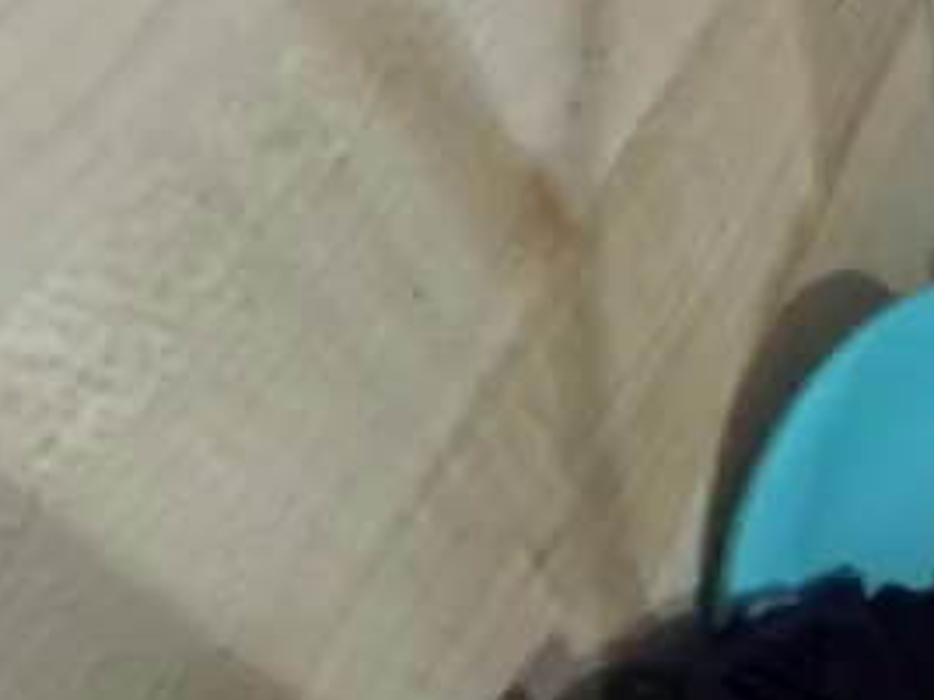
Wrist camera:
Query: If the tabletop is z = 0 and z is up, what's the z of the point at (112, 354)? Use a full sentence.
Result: Measured up from the tabletop, the point at (112, 354) is at 0.0 cm.
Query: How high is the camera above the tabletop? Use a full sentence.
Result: The lens's height over the tabletop is 9.8 cm.
